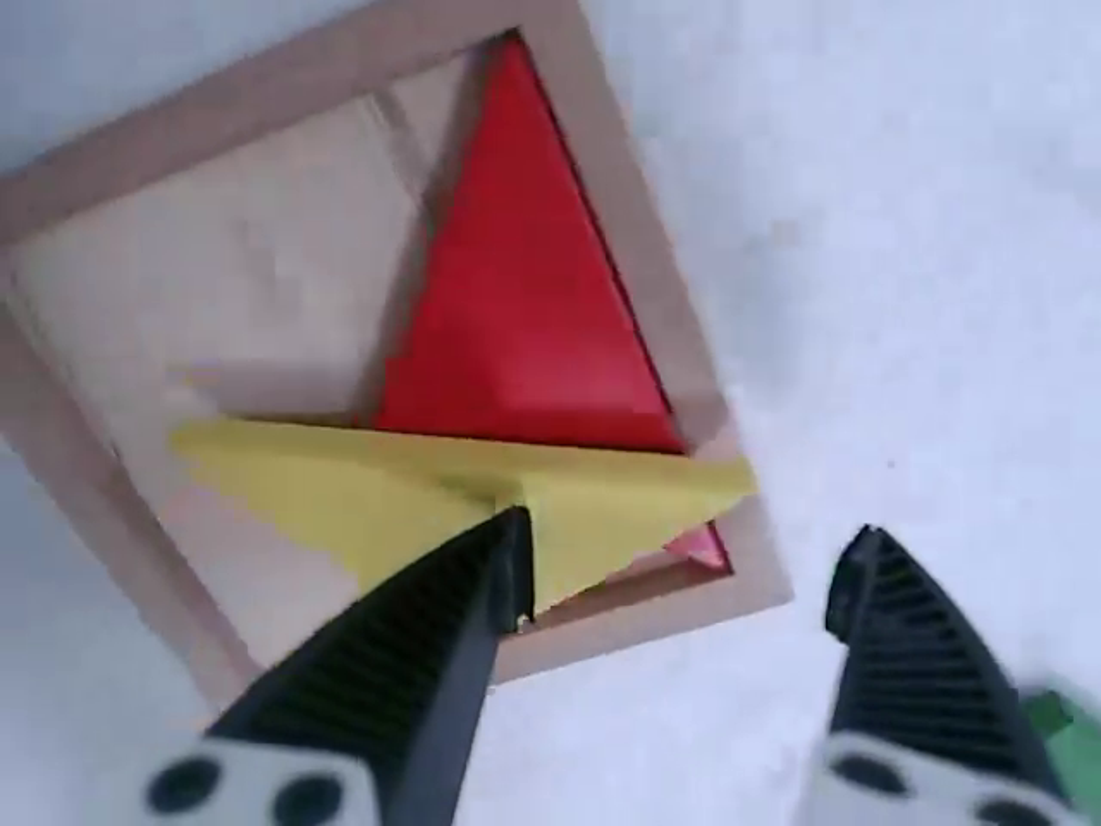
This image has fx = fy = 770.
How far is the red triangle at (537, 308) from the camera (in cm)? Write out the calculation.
Physical size ≈ 5.6 cm
Edges: (526, 441), (553, 123)
Size in the image = √((553 − 526)² + (441 − 123)²) = 319 px
Distance from the camera = focal length × physical size / size in the image = 770 × 5.6 / 319 = 13.5 cm
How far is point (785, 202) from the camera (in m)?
0.127
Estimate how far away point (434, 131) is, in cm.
12.3
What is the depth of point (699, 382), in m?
0.140
